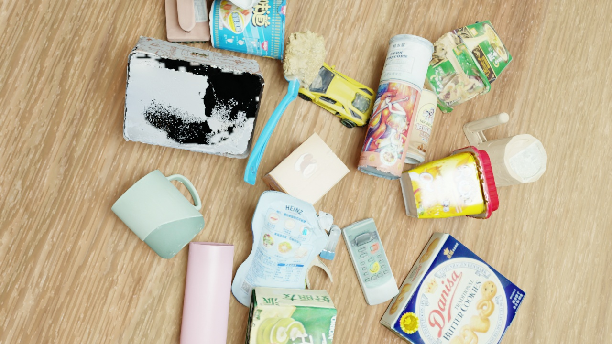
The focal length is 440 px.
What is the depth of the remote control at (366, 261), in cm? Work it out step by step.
Edge pixels: (355, 222), (384, 302)
True size parallel to the image plane ≈ 13.8 cm
Size in pixels = √((384 - 355)² + (302 - 222)²) = 85 px
Depth = focal length × true size / size in pixels = 440 × 13.8 / 85 = 71.4 cm
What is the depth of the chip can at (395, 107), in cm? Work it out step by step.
Edge pixels: (414, 35), (377, 176)
True size parallel to the image plane ≈ 22.7 cm
Size in pixels = √((414 - 377)² + (176 - 35)²) = 146 px
Depth = focal length × true size / size in pixels = 440 × 22.7 / 146 = 68.4 cm
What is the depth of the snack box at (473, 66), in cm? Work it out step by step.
Edge pixels: (427, 85), (503, 44)
True size parallel to the image plane ≈ 14.6 cm
Size in pixels = √((503 - 427)² + (85 - 44)²) = 86 px
Depth = focal length × true size / size in pixels = 440 × 14.6 / 86 = 74.7 cm
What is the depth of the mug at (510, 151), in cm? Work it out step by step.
Edge pixels: (488, 116), (529, 183)
True size parallel to the image plane ≈ 13.1 cm
Size in pixels = √((529 - 488)² + (183 - 116)²) = 79 px
Depth = focal length × true size / size in pixels = 440 × 13.1 / 79 = 73.0 cm
